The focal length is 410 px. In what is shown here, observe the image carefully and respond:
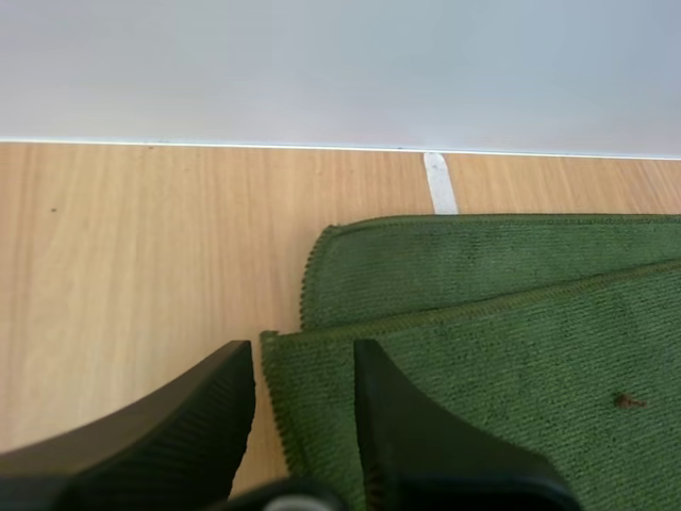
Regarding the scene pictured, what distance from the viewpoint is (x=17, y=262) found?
14.1 centimetres

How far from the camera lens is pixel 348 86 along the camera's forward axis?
0.145 meters

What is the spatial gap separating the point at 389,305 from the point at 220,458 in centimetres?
8.5

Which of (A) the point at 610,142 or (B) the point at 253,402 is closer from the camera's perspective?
(B) the point at 253,402

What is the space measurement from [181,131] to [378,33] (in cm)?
8.5

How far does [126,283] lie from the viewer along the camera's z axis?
0.481ft

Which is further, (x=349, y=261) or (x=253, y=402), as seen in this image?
(x=349, y=261)

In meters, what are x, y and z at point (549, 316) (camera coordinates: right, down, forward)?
(0.087, 0.027, 0.177)

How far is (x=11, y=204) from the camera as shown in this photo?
14.6cm

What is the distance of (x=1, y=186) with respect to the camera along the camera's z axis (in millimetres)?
147

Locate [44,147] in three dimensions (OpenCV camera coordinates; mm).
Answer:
(-114, -40, 154)

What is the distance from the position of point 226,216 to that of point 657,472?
202mm

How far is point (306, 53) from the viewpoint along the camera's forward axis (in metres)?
0.127

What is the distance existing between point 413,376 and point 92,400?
0.361 ft

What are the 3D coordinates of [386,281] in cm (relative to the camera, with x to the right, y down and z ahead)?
(1.5, 1.1, 16.3)

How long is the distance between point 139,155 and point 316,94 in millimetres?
74

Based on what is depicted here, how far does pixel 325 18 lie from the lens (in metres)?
0.115

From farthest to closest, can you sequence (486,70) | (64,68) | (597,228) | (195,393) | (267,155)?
(597,228), (267,155), (486,70), (64,68), (195,393)

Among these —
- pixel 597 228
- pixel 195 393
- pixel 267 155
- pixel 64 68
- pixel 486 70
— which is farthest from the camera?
pixel 597 228

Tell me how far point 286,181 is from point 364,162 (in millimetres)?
36

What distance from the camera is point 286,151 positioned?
0.580 feet

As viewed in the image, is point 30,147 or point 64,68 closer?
point 64,68

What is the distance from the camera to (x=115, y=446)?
60 mm
